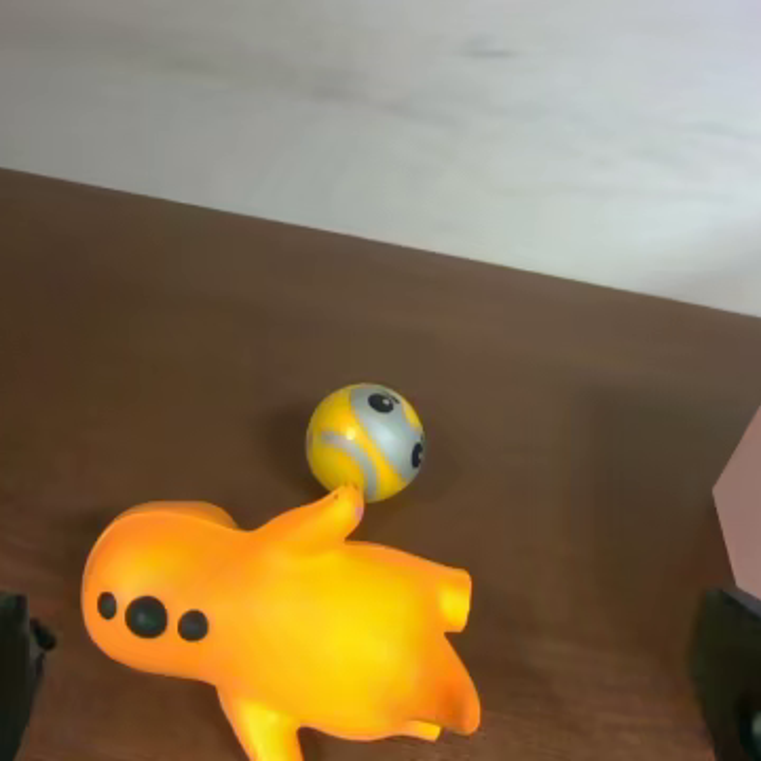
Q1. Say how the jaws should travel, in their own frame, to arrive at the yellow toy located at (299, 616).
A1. Left by 23 millimeters, then down by 94 millimeters, then forward by 95 millimeters

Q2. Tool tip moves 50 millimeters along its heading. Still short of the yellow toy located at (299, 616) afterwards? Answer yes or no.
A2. Yes

